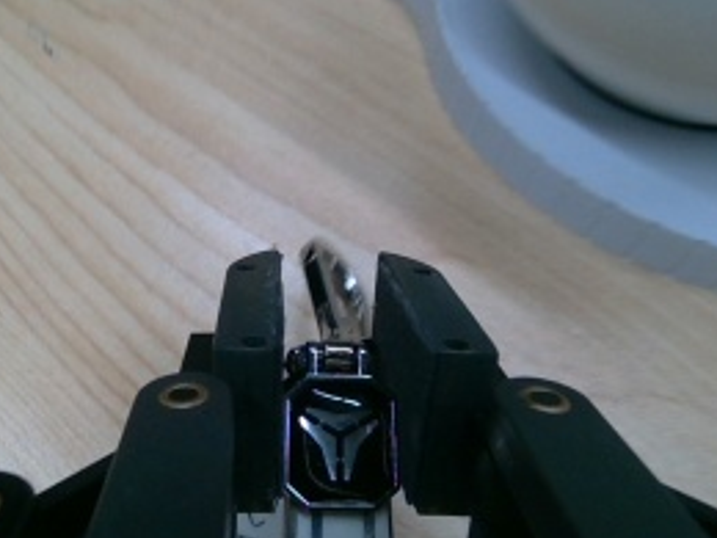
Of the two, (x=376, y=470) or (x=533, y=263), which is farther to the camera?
(x=533, y=263)

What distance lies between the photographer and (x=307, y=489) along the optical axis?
84 mm

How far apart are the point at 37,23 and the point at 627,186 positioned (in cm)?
17.7

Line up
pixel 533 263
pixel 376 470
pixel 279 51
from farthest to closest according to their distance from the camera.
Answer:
pixel 279 51, pixel 533 263, pixel 376 470

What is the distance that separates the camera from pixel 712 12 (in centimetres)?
11.1

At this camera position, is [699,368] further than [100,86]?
No

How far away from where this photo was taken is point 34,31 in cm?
17.8

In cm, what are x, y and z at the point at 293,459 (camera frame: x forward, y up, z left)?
(8.6, -2.8, 1.0)

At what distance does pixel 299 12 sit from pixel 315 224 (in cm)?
8.1

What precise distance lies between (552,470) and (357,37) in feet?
0.512

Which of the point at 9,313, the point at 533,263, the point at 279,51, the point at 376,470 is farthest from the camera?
the point at 279,51

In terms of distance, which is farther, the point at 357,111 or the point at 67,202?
the point at 357,111

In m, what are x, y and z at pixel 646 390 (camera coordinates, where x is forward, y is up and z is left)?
(0.138, -0.027, -0.062)

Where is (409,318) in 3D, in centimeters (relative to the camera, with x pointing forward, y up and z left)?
(8.6, -0.7, -0.7)

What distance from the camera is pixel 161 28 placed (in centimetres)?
18.3

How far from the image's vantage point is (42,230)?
0.471ft

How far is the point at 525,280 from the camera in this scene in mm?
149

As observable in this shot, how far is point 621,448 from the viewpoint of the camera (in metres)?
0.067

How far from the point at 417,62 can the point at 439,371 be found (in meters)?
0.130

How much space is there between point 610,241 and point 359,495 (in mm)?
99

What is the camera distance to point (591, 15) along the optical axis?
0.410ft

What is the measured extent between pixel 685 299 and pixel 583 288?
23 millimetres

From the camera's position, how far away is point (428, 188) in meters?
0.161
